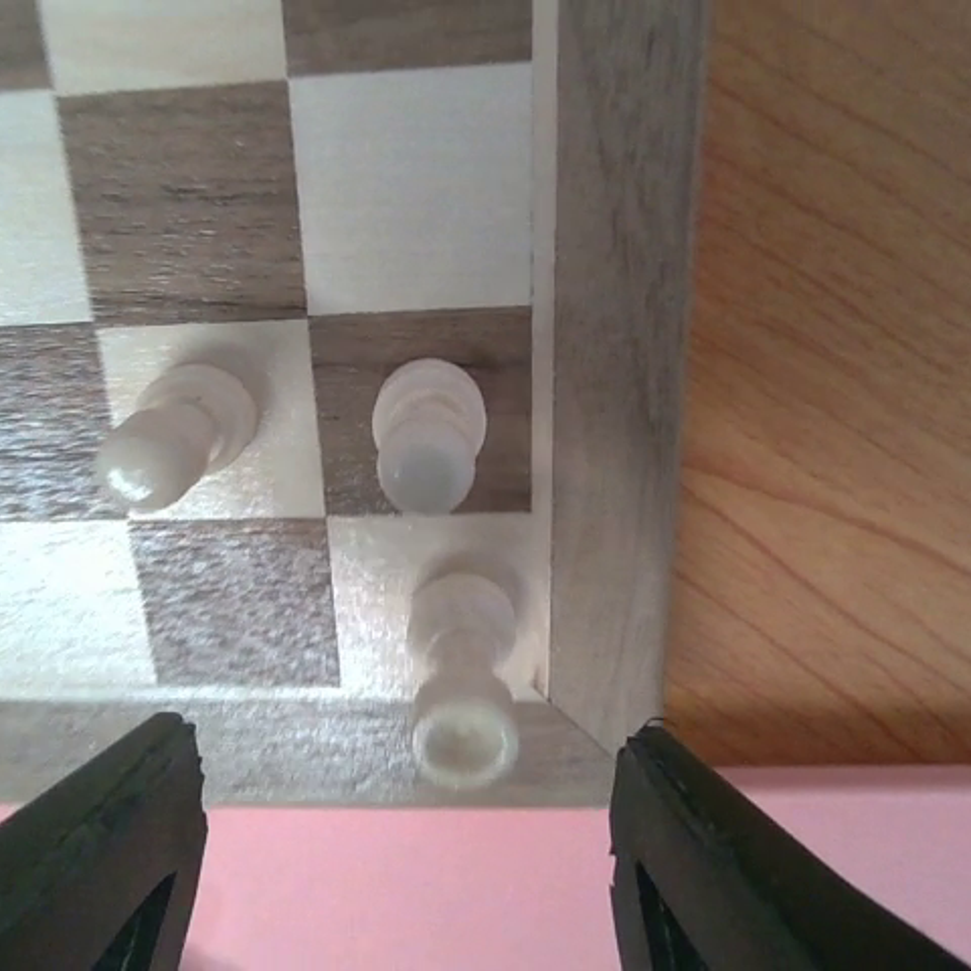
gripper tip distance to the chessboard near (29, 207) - 9 centimeters
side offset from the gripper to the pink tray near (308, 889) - 2 centimeters to the left
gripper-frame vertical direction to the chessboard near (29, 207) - Up
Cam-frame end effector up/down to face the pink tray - Down
